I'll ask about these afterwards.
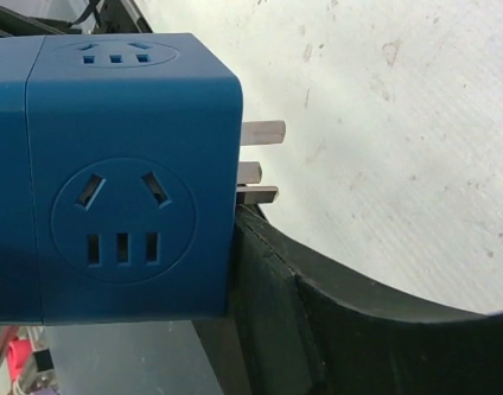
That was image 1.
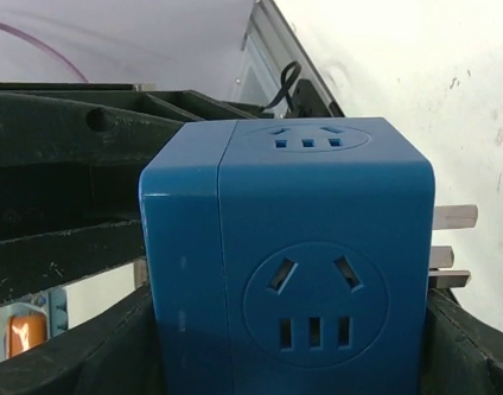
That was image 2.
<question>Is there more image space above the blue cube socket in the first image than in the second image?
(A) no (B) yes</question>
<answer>(A) no</answer>
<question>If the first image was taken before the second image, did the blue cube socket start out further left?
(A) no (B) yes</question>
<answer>(B) yes</answer>
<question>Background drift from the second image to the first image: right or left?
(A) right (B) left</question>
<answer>(B) left</answer>
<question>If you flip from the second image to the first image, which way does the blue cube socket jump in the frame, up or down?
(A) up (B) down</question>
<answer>(A) up</answer>
